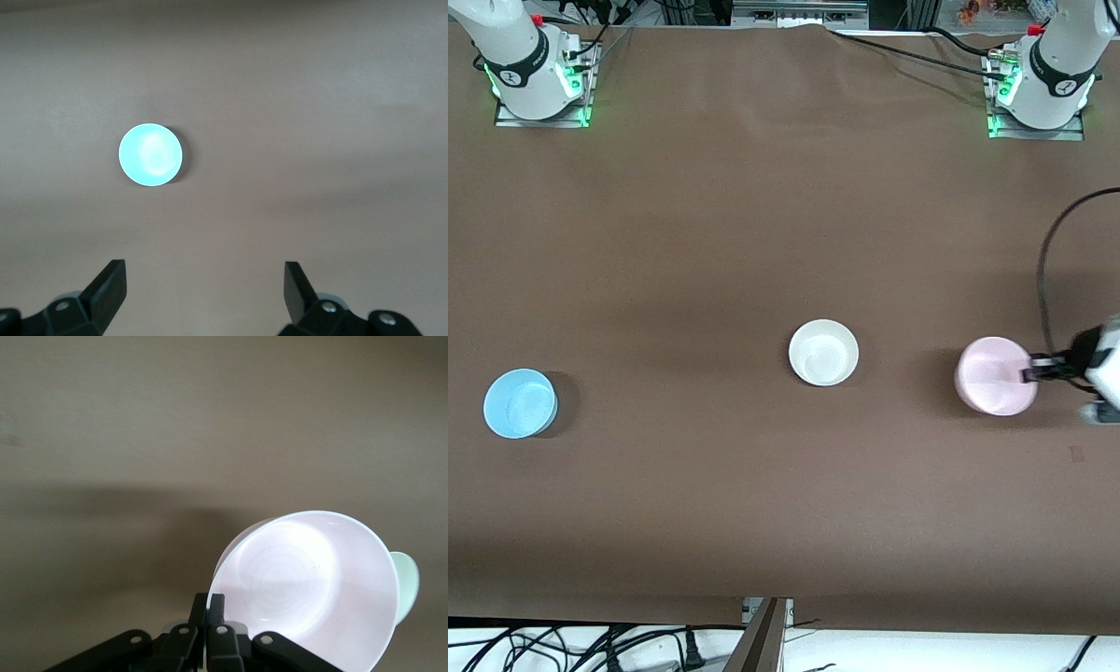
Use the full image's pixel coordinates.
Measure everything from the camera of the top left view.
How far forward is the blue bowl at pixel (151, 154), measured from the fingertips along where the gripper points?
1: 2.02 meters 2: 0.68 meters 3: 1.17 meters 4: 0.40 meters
4: 0.40 meters
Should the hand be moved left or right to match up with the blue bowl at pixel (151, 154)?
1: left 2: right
1: left
